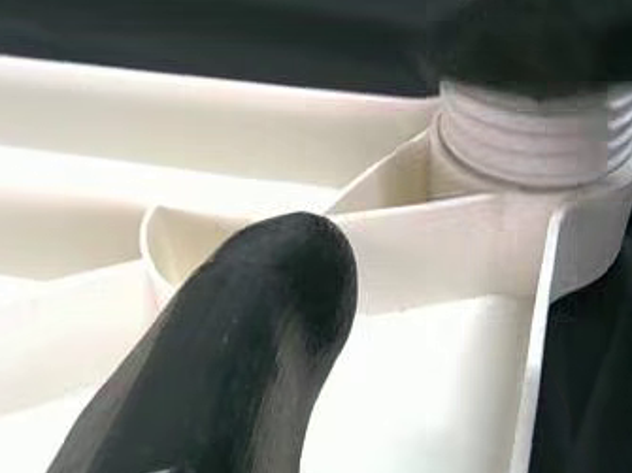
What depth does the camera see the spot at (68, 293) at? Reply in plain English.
From the lens, the spot at (68, 293) is about 165 millimeters away.
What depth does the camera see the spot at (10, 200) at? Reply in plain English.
From the lens, the spot at (10, 200) is about 203 millimeters away.
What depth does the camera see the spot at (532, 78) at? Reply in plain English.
From the lens, the spot at (532, 78) is about 146 millimeters away.
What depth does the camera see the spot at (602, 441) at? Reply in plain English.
From the lens, the spot at (602, 441) is about 153 millimeters away.
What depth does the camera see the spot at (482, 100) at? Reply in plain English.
From the lens, the spot at (482, 100) is about 166 millimeters away.
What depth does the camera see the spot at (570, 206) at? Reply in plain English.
From the lens, the spot at (570, 206) is about 170 millimeters away.
